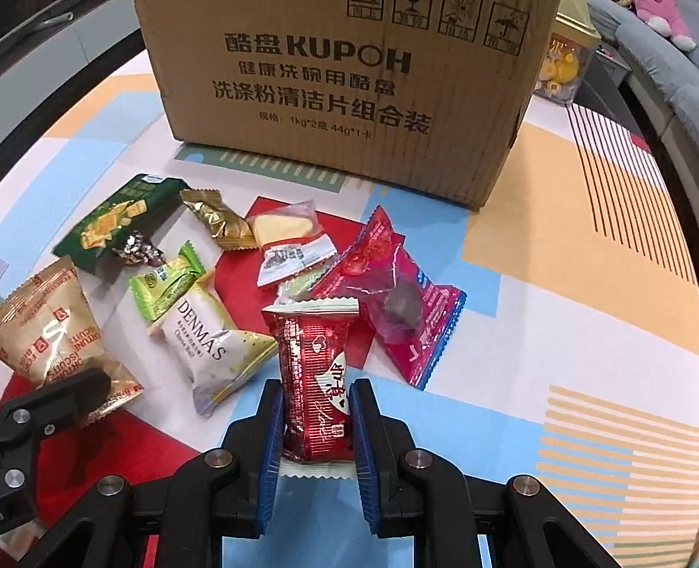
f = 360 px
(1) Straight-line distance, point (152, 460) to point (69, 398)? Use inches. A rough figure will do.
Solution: 2 inches
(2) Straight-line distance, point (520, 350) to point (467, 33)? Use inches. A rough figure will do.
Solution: 6 inches
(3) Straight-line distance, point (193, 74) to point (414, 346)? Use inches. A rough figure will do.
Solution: 8 inches
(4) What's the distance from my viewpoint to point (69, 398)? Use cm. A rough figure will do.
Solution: 10 centimeters
